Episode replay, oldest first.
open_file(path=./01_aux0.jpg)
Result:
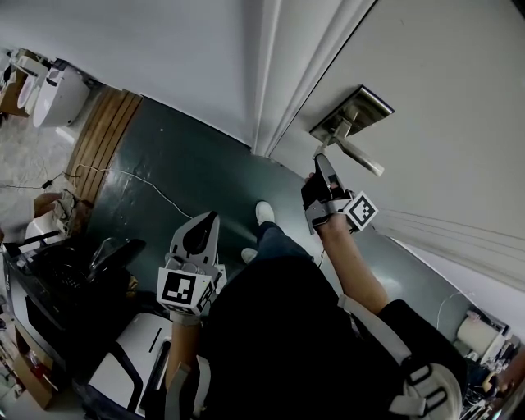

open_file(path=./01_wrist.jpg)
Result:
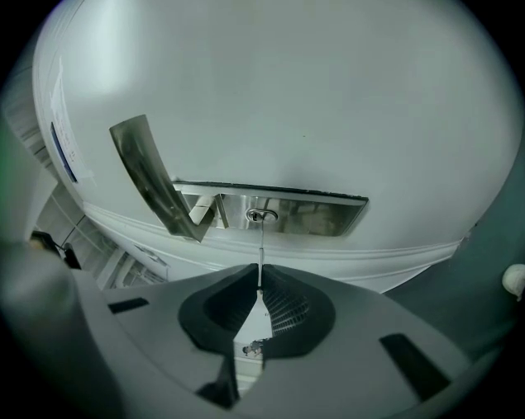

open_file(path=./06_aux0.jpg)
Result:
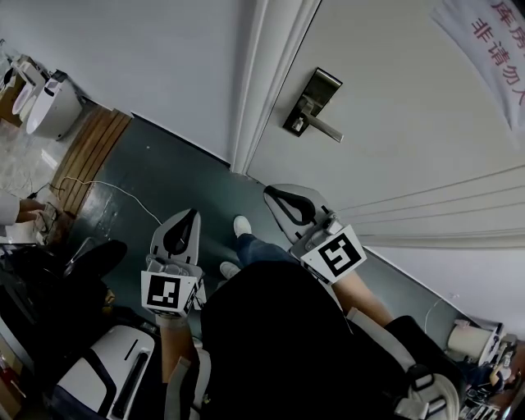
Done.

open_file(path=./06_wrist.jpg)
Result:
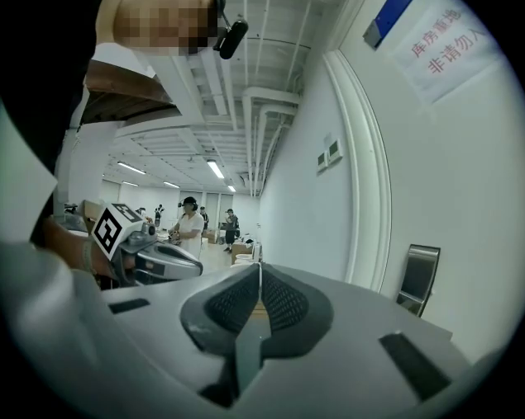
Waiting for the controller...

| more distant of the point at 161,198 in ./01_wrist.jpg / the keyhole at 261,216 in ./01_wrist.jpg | keyhole at 261,216 in ./01_wrist.jpg |
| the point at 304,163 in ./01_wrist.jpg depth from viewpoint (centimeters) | 11 |
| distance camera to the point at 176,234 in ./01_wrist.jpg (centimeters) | 10 |
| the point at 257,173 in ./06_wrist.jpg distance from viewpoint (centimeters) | 285 |
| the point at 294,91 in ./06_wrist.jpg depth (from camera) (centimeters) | 85 |
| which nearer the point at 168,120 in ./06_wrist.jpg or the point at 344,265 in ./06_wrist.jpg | point at 344,265 in ./06_wrist.jpg |
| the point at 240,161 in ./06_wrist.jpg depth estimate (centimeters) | 292 |
